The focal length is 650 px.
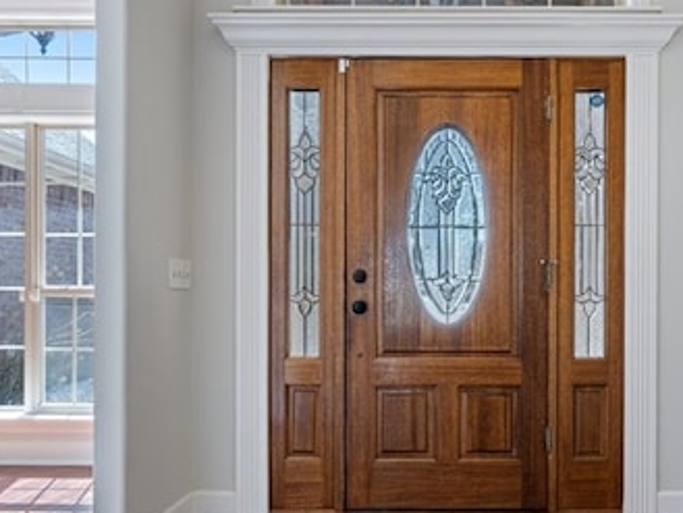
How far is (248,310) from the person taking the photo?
3.10 meters

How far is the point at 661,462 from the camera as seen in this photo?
279cm

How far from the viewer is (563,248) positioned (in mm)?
2926

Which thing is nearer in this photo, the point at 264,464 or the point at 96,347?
the point at 96,347

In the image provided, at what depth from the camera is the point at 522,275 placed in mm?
2959

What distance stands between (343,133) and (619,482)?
2069mm

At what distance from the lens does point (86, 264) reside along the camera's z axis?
4289 mm

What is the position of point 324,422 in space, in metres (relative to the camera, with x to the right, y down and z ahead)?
(-0.07, 0.78, 3.05)

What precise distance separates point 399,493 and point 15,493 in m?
2.03

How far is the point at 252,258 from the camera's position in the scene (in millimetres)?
3107

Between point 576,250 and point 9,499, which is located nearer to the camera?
point 576,250

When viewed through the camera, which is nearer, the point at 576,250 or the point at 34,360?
the point at 576,250

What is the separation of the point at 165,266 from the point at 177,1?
1168 mm

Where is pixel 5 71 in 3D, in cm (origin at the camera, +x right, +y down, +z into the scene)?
(-196, -108, 434)

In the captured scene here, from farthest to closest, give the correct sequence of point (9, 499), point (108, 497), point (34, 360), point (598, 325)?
point (34, 360), point (9, 499), point (598, 325), point (108, 497)

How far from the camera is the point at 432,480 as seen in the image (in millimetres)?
2960

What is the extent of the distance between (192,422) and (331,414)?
2.08 feet

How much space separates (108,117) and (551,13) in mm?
1898

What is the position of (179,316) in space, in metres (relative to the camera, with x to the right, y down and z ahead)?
(-0.69, 0.27, 2.99)

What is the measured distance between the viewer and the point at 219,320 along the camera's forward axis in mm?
3123

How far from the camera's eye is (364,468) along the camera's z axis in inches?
118

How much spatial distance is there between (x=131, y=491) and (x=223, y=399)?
658 mm

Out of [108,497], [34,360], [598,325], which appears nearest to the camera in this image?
[108,497]
